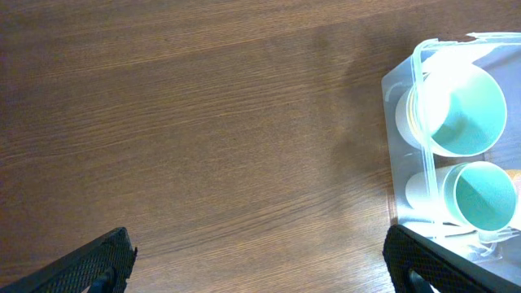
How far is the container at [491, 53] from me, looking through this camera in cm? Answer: The depth is 34.0 centimetres.
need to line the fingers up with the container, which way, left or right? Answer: Right.
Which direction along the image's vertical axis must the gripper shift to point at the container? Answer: Up from the camera's view.
